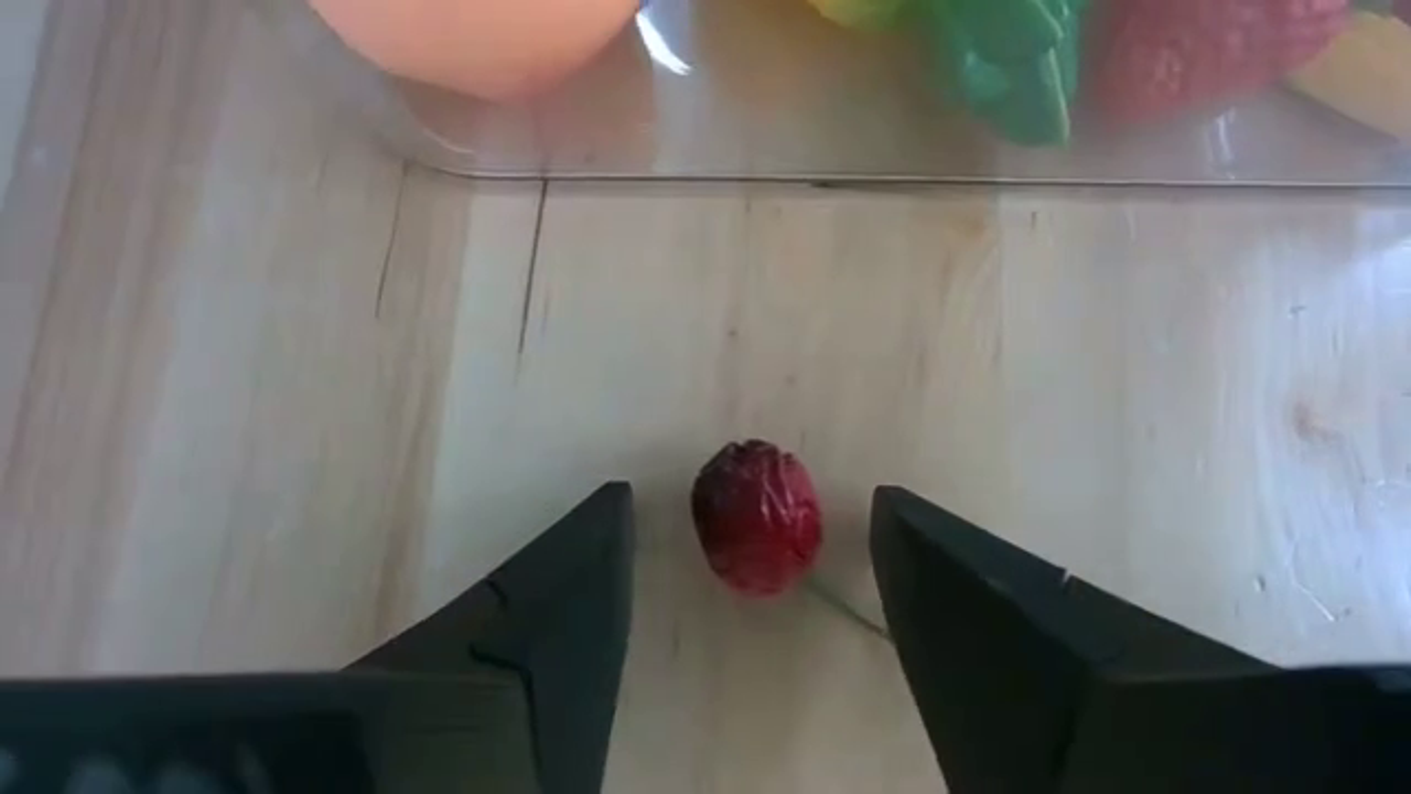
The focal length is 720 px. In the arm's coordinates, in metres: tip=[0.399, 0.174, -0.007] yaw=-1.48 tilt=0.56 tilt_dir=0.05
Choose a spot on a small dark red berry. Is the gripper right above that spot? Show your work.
Small dark red berry: at (757, 514)
Spot straight below the gripper: (770, 515)
Offset right in the image ≈ -0.004 m
Offset up in the image ≈ -0.001 m
Image right, in the arm's axes = (cos(yaw), sin(yaw)) = (cos(-1.48), sin(-1.48)) = (0.091, -0.996)
Image up, in the arm's axes = (-sin(yaw), cos(yaw)) = (0.996, 0.091)
Move = offset right × image right + offset up × image up = -0.004 × (0.091, -0.996) + (-0.001) × (0.996, 0.091) = (-0.001, 0.004) m
Goal = tip + move = (0.399, 0.174) + (-0.001, 0.004) = (0.398, 0.178) m
Length of the move = √((-0.001)² + 0.004²) = 0.004 m
Lined up (within 0.02 m)? 0.004 < 0.02, so yes
